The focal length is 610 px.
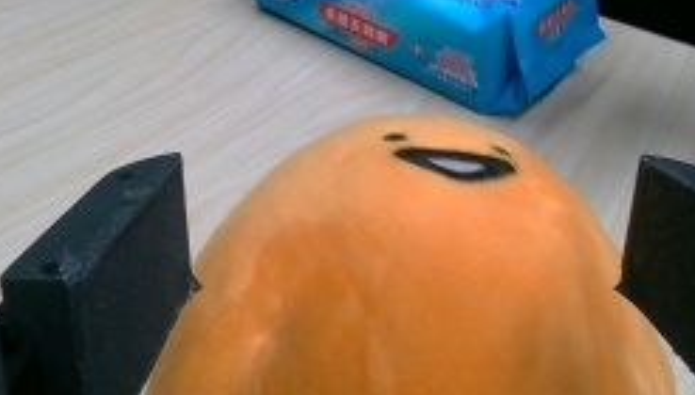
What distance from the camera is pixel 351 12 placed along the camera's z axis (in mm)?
357

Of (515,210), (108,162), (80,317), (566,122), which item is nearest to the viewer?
(80,317)

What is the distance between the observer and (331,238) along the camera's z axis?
0.341 feet

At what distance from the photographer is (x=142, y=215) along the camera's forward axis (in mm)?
80

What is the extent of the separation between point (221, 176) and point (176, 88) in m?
0.078

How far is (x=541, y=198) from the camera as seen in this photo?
117 mm

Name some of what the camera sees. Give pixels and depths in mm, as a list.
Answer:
- plush (405, 320): 90 mm

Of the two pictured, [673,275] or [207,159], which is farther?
[207,159]

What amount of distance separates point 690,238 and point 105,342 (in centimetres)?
7.6

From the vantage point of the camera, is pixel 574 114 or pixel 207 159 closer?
pixel 207 159

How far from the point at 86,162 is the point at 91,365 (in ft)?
0.771

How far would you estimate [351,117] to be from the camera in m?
0.329

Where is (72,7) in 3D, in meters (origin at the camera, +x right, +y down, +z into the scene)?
(-0.180, -0.125, 0.392)

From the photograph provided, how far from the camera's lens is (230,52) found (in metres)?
0.368

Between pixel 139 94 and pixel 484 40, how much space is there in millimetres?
186

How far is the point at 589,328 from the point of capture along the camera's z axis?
0.315 ft

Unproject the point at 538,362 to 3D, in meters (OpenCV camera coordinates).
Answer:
(0.027, 0.024, 0.090)

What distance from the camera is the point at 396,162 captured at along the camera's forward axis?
123mm
